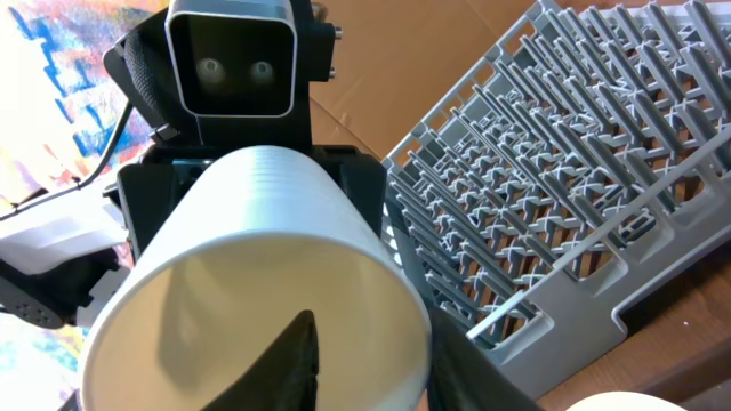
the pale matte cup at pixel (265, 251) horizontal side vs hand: left
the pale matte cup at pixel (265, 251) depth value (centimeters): 12
